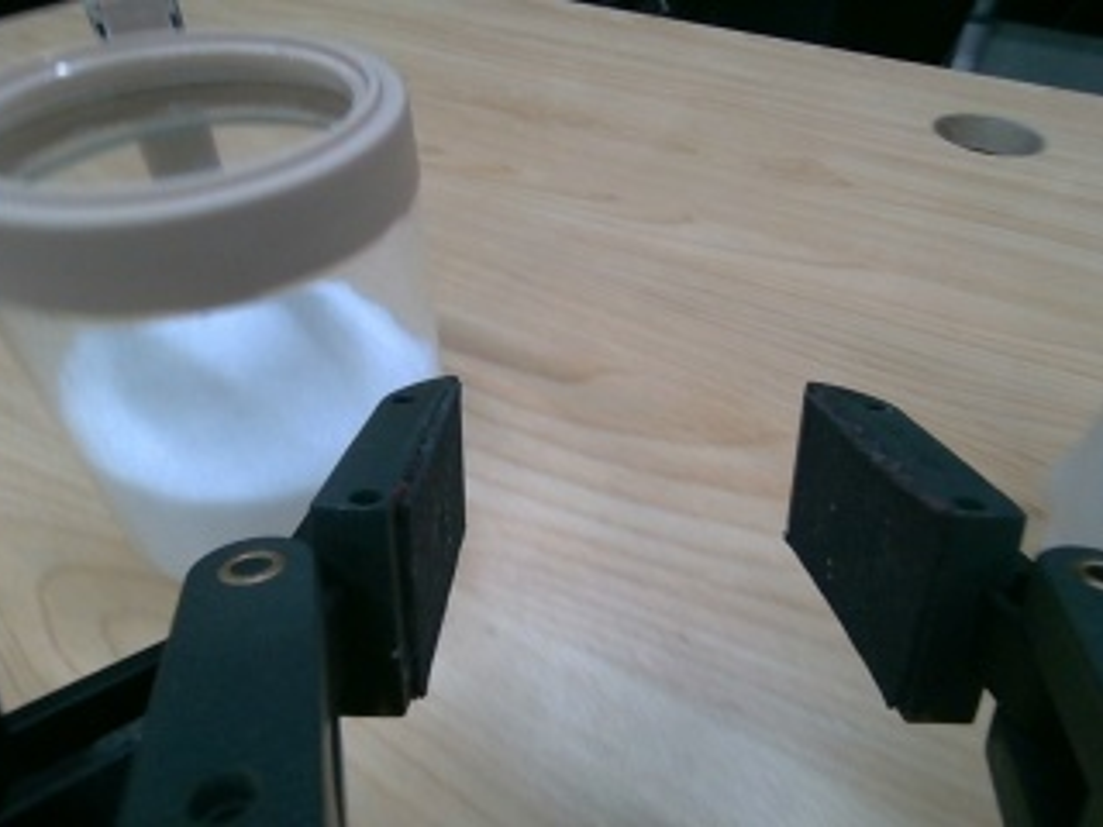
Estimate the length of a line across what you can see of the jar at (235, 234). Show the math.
Physical span ≈ 7.6 cm
Edge pixels: (29, 373), (410, 117)
Span in the image = √((410 − 29)² + (373 − 117)²) = 459 px
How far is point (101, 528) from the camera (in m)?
0.175
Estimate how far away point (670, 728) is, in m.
0.143
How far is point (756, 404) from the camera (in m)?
0.210
